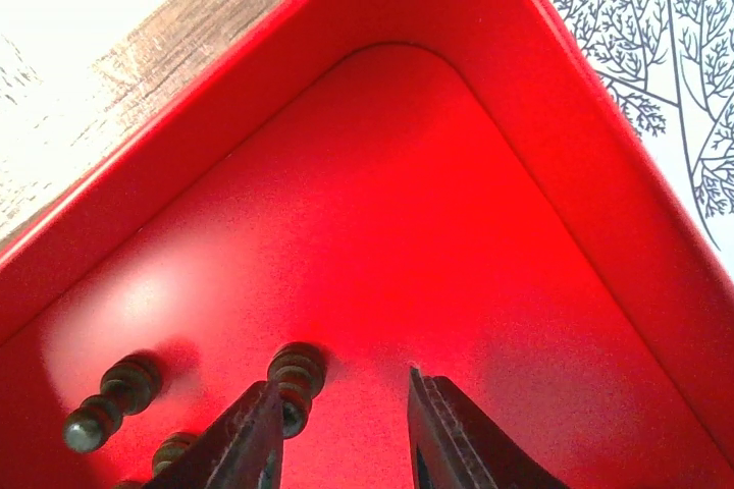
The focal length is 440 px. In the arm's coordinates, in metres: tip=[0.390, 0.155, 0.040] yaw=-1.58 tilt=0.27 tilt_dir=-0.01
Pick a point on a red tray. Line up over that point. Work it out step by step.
Red tray: pixel (389, 199)
Going straight down, the gripper lands at: (355, 352)
Offset right in the image ≈ 0.010 m
Offset up in the image ≈ 0.043 m
Image right, in the arm's axes = (cos(yaw), sin(yaw)) = (cos(-1.58), sin(-1.58)) = (-0.009, -1.000)
Image up, in the arm's axes = (-sin(yaw), cos(yaw)) = (1.000, -0.009)
Move = offset right × image right + offset up × image up = 0.010 × (-0.009, -1.000) + 0.043 × (1.000, -0.009) = (0.043, -0.010) m
New position = tip + move = (0.390, 0.155) + (0.043, -0.010) = (0.433, 0.145) m
Length of the move = √(0.043² + (-0.010)²) = 0.044 m
Lined up before the move (within 0.02 m)? 0.044 ≥ 0.02, so no
